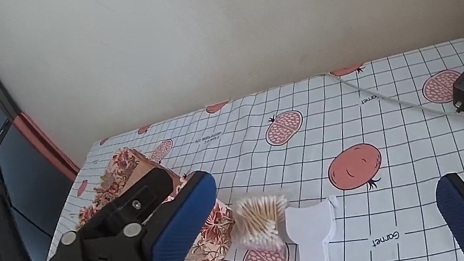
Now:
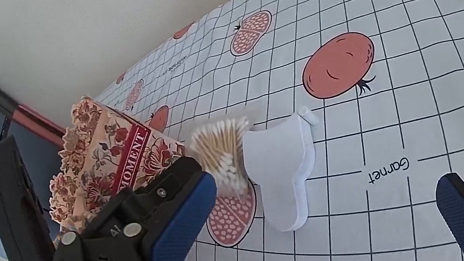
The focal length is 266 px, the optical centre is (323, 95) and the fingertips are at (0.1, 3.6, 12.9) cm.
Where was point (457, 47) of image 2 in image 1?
[437, 161]
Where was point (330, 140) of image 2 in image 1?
[347, 218]
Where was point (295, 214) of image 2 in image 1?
out of view
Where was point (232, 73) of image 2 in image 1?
[269, 159]
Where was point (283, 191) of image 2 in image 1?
[315, 249]
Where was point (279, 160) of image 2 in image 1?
[314, 229]
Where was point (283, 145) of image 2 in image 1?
[317, 219]
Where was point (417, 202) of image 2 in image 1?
[403, 258]
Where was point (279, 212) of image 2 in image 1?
out of view
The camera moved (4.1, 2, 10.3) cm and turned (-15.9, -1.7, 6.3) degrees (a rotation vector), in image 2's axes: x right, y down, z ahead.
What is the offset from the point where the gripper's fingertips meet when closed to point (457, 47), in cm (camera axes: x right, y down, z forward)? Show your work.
Match in image 1: (437, 161)
Lens distortion: too large to triangulate
Depth ≈ 18.7 cm
Right of the camera ≈ 10.4 cm
Down from the camera ≈ -3.7 cm
From the fingertips = (right, down, depth) − fingertips = (10.4, -3.7, 18.7) − (0.1, 3.6, 12.9) = (10.3, -7.3, 5.8) cm
Between the fingers? no
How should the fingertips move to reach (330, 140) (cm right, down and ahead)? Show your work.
Match in image 1: (347, 218)
Lens distortion: too large to triangulate
Depth ≈ 20.2 cm
Right of the camera = (x − centre x) × depth / focal length = (330 − 323) × 20.2 / 266 = 0.5 cm
Down from the camera = (y − centre y) × depth / focal length = (140 − 95) × 20.2 / 266 = 3.4 cm
From the fingertips = (right, down, depth) − fingertips = (0.5, 3.4, 20.2) − (0.1, 3.6, 12.9) = (0.4, -0.2, 7.3) cm
Between the fingers? no
